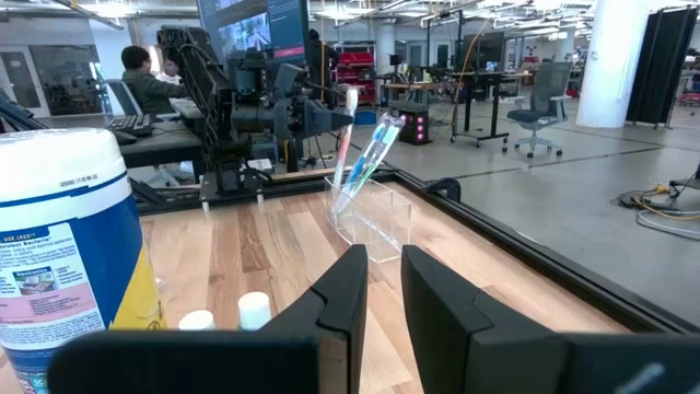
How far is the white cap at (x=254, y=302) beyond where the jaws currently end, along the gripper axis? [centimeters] 12.2
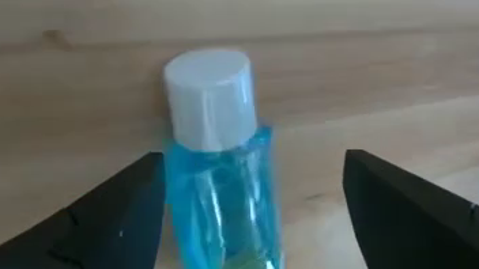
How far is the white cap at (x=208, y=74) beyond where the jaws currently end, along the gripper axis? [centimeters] 1.1
